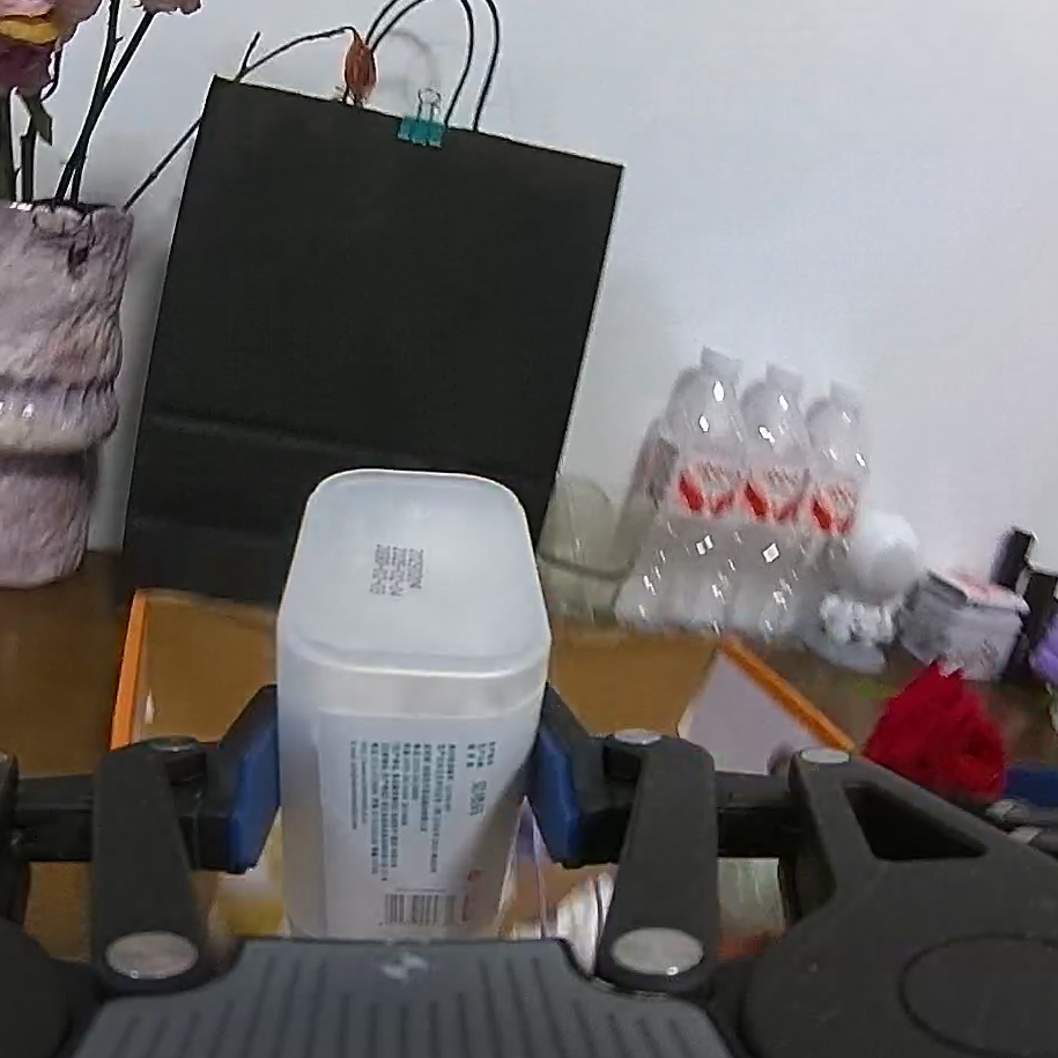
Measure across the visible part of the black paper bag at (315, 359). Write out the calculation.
Real size: about 24.8 cm
Endpoints: (156, 326), (568, 412)
Size in the image = sqrt((568 - 156)^2 + (412 - 326)^2) = 421 px
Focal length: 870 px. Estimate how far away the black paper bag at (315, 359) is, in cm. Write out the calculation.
Depth = focal length * real size / size in the image = 870 * 24.8 / 421 = 51.2 cm
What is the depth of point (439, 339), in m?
0.50
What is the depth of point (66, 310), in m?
0.46
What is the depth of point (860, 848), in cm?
7.2
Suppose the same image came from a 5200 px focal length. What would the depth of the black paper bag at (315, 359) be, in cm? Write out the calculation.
Depth = focal length * real size / size in the image = 5200 * 24.8 / 421 = 306.3 cm
